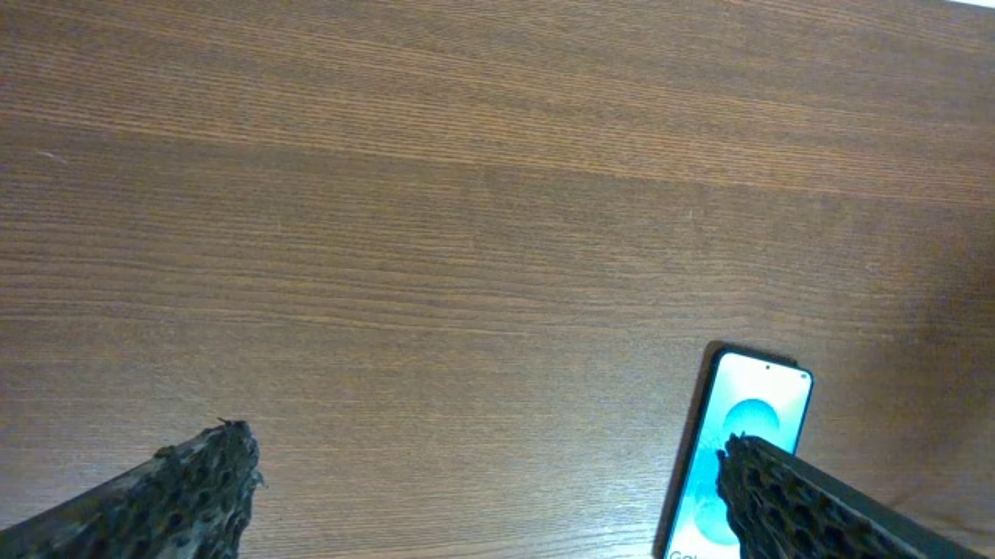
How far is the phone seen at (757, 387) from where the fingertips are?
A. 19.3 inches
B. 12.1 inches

B. 12.1 inches

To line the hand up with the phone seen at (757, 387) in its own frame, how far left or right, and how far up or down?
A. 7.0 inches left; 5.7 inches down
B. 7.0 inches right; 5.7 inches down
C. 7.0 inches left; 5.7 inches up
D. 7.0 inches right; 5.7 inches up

B. 7.0 inches right; 5.7 inches down

